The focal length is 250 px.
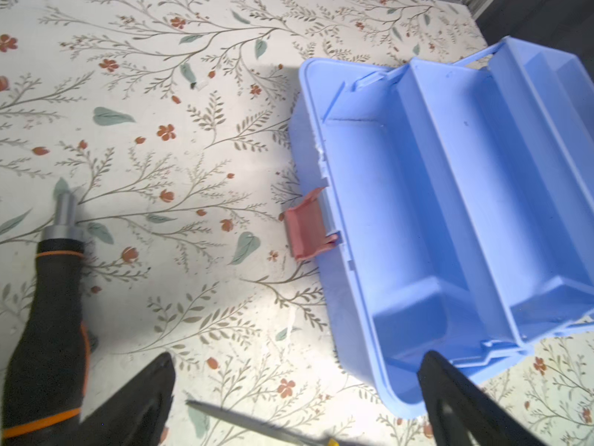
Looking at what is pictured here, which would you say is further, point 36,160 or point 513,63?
point 513,63

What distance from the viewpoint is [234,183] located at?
9.53 inches

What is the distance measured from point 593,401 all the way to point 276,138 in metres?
0.48

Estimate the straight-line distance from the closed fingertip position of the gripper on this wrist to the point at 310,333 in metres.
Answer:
0.14

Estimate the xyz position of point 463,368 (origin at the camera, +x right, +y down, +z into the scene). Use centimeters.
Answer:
(12.4, 10.1, 18.5)

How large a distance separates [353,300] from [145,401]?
12.7 cm

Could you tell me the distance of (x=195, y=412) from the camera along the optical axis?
0.18 metres

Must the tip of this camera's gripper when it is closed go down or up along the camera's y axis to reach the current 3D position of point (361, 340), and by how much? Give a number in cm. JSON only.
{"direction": "down", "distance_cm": 2.4}

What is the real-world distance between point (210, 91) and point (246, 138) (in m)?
0.06

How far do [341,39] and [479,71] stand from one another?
0.616 ft

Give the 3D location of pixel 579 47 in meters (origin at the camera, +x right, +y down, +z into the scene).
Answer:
(0.494, -0.288, 0.435)

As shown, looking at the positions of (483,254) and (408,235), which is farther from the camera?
(408,235)

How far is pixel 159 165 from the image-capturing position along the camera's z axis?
0.23 meters

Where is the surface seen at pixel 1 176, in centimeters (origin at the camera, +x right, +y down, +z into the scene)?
(-21.9, -3.2, 18.6)

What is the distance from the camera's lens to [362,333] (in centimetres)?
16.6

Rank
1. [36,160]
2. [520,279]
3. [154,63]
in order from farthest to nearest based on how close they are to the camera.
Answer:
[154,63]
[520,279]
[36,160]

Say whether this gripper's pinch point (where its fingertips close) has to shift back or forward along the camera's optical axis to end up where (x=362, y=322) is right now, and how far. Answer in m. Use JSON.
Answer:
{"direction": "forward", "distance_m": 0.072}

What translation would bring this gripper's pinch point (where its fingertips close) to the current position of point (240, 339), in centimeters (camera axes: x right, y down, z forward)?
(-4.6, 3.8, 11.0)

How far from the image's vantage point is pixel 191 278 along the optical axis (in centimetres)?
20.6

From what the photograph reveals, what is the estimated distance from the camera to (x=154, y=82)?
24.7 centimetres

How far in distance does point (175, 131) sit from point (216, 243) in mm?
109

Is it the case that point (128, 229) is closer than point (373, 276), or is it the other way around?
point (128, 229)

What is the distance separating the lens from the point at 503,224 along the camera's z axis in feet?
0.76

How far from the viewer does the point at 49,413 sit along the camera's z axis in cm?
13.6

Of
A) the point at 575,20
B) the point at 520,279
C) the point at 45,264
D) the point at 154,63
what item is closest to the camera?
the point at 45,264

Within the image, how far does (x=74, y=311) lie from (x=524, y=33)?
0.80 meters

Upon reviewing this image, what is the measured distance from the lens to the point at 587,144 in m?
0.23
